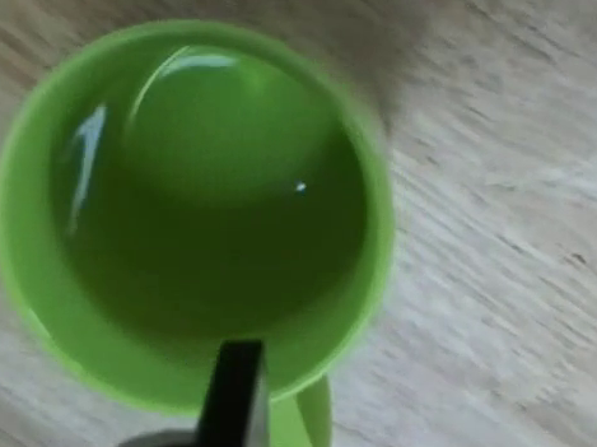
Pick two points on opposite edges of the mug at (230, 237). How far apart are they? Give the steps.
True span ≈ 8.3 cm
Edge pixels: (12, 126), (375, 311)
Apparent span = √((375 - 12)² + (311 - 126)²) = 407 px
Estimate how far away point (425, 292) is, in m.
0.297
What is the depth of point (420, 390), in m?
0.308
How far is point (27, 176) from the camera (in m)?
0.201
